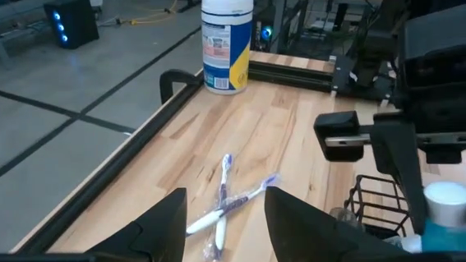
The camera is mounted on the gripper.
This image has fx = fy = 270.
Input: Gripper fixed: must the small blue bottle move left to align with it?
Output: Yes
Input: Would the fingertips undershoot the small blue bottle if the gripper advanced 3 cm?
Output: Yes
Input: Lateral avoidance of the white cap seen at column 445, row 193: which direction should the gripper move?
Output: left
